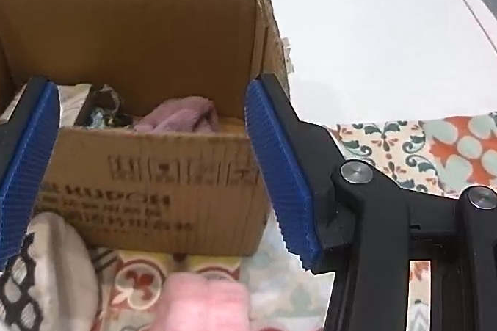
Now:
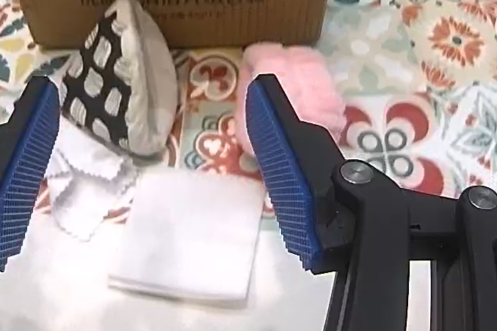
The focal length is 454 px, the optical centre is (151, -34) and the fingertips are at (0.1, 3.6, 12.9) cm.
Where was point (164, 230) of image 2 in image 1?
out of view
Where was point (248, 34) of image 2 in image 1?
[178, 248]
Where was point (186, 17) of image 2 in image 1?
[111, 232]
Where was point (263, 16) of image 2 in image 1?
[193, 239]
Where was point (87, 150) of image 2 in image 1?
out of view
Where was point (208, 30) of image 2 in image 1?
[135, 242]
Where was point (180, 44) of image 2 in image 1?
[109, 245]
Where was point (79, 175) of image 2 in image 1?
out of view
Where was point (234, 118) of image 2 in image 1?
out of view
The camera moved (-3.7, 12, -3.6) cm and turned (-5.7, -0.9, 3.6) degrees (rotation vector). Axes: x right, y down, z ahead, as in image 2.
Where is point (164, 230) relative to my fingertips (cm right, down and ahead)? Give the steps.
Same point in image 1: out of view, so can't triangulate
Estimated depth ≈ 23.4 cm
Right of the camera ≈ 0.7 cm
Down from the camera ≈ 15.5 cm
Offset = (right, down, depth) - fingertips = (0.7, 15.5, 23.4) - (0.1, 3.6, 12.9) = (0.6, 11.9, 10.5) cm
Would the fingertips close on that exact spot? no
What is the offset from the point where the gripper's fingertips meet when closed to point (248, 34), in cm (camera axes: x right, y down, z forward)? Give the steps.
Same point in image 1: (178, 248)
Lens distortion: too large to triangulate
Estimated depth ≈ 33.4 cm
Right of the camera ≈ 7.3 cm
Down from the camera ≈ 5.1 cm
Offset = (right, down, depth) - fingertips = (7.3, 5.1, 33.4) - (0.1, 3.6, 12.9) = (7.2, 1.5, 20.5) cm
Would the fingertips close on that exact spot? no
